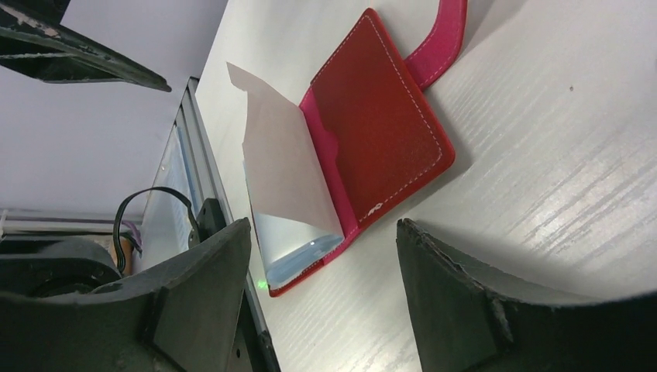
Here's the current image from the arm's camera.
the red strap located at <431, 58> left or right of hand: right
depth at the red strap located at <431, 58>: 15cm
